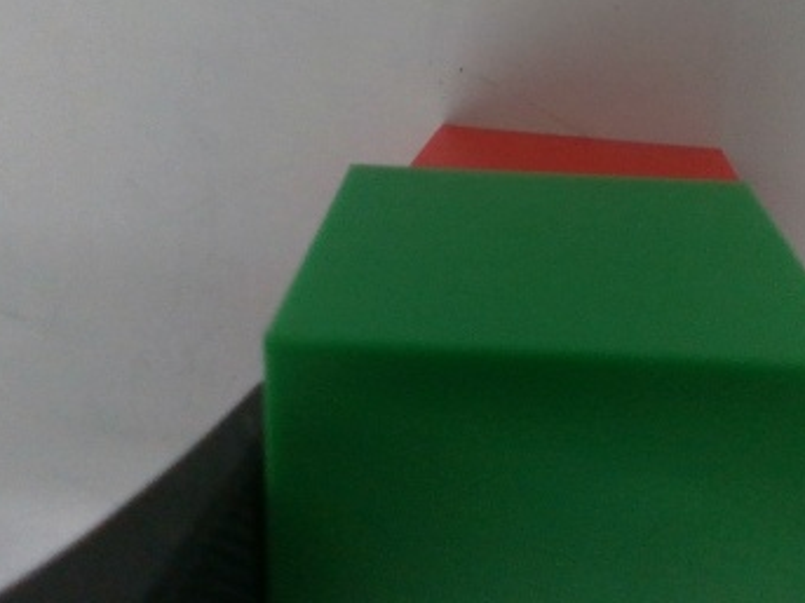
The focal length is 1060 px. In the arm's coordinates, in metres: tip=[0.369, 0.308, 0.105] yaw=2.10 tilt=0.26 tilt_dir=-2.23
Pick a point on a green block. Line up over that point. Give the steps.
Green block: pixel (564, 393)
Spot straight below the gripper: (530, 472)
Error right in the image ≈ 0.004 m
Error up in the image ≈ 0.017 m
Image right, in the arm's axes = (cos(yaw), sin(yaw)) = (cos(2.10), sin(2.10)) = (-0.505, 0.863)
Image up, in the arm's axes = (-sin(yaw), cos(yaw)) = (-0.863, -0.505)
Move = error right × image right + error up × image up = 0.004 × (-0.505, 0.863) + 0.017 × (-0.863, -0.505) = (-0.017, -0.005) m
Target = tip + move = (0.369, 0.308) + (-0.017, -0.005) = (0.352, 0.303) m
Length of the move = √((-0.017)² + (-0.005)²) = 0.018 m
Lined up already (within 0.02 m)? 0.018 < 0.02, so yes
